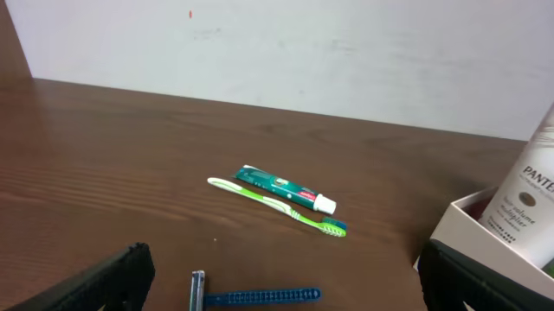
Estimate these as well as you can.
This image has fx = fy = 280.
Q: In the camera image, which way does the gripper travel when it goes straight from the green toothpaste tube located at column 291, row 191 over to the white tube located at column 516, row 218: right or left? Format: JSON
A: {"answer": "right"}
Q: Turning the picture a quarter turn clockwise, is the green toothpaste tube located at column 291, row 191 then above or below the white tube located at column 516, row 218? Format: JSON
A: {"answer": "above"}
